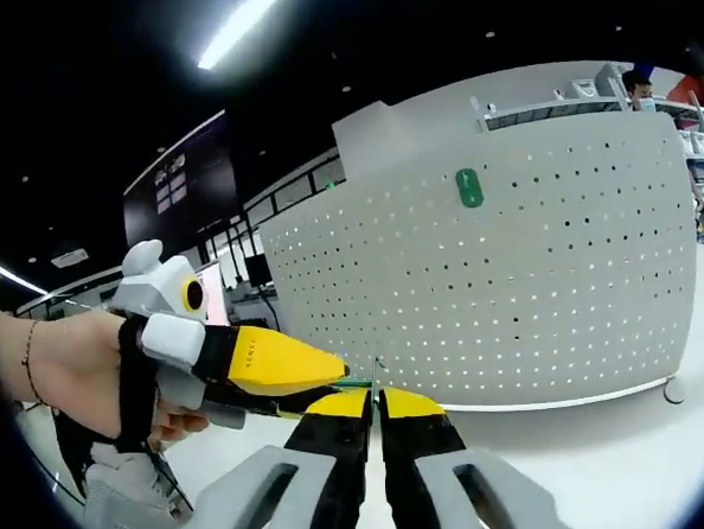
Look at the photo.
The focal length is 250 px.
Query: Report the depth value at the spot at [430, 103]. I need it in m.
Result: Estimated at 2.347 m.
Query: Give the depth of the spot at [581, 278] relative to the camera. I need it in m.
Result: It's 0.189 m away.
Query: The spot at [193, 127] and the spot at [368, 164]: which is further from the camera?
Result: The spot at [368, 164], by depth.
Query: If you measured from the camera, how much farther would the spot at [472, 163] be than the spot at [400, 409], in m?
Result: The gap is 0.157 m.
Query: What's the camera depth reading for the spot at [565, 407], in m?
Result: Around 0.209 m.
